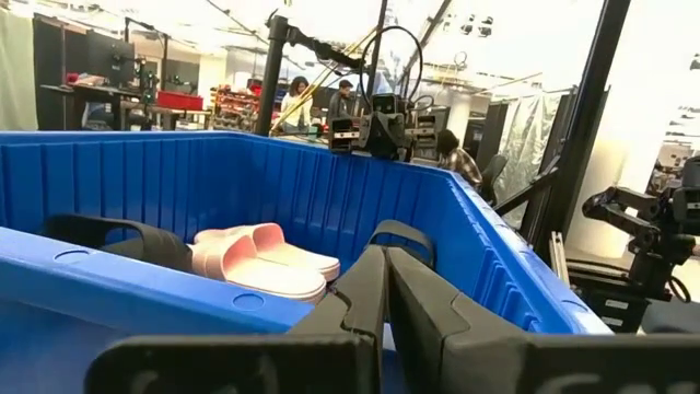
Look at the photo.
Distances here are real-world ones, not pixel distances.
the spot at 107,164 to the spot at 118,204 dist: 4.9 centimetres
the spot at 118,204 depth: 43.0 centimetres
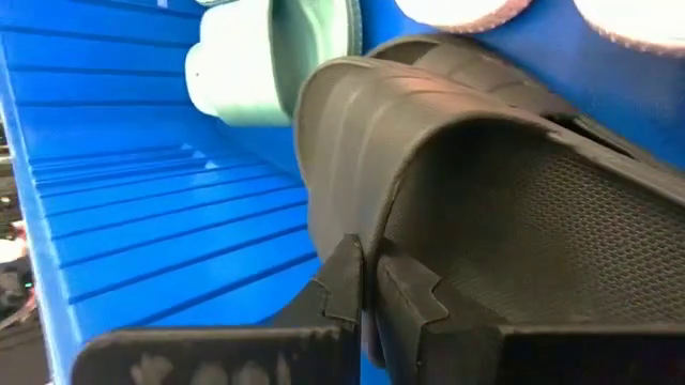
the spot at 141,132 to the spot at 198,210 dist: 17.0 centimetres
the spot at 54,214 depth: 22.2 centimetres
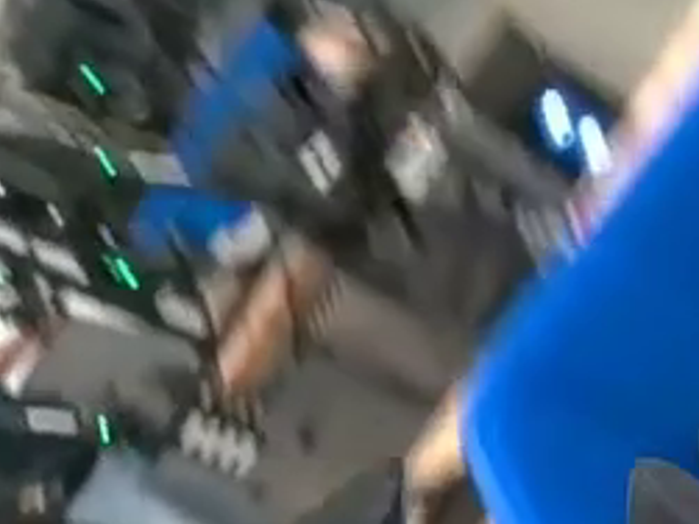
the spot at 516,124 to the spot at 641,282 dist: 193.9 centimetres
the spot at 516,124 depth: 243.4 centimetres
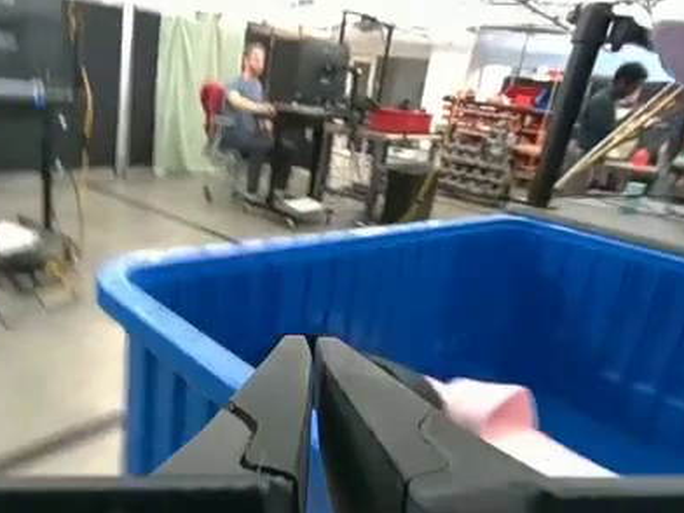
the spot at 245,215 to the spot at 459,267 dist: 449.5 centimetres
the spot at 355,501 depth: 7.8 centimetres
